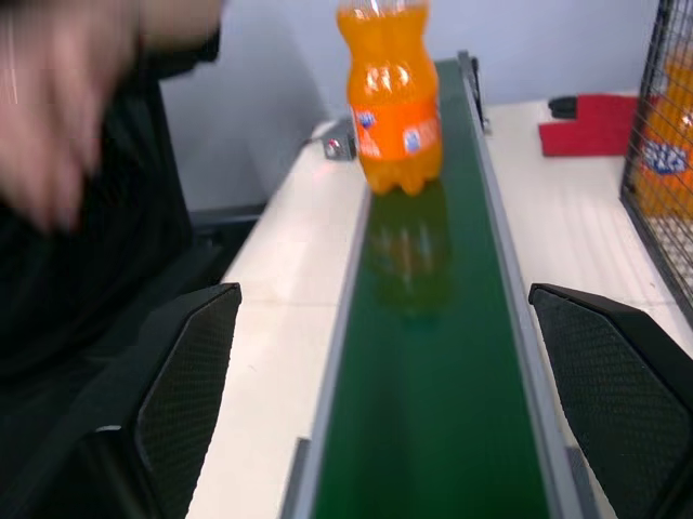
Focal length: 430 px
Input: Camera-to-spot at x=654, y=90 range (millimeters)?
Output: Roughly 308 mm.
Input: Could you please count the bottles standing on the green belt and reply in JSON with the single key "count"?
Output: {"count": 1}
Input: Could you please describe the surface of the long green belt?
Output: The green belt is smooth, plain and slightly shiny, with a faint reflection on it.
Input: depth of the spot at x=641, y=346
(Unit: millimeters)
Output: Roughly 66 mm.
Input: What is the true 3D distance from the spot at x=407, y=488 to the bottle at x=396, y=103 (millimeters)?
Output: Roughly 227 mm.
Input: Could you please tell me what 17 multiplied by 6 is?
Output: It is 102.
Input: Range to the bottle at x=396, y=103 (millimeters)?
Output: Roughly 281 mm.
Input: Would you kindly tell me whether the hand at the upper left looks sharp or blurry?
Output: The hand at the upper left looks blurry, as if it was moving.
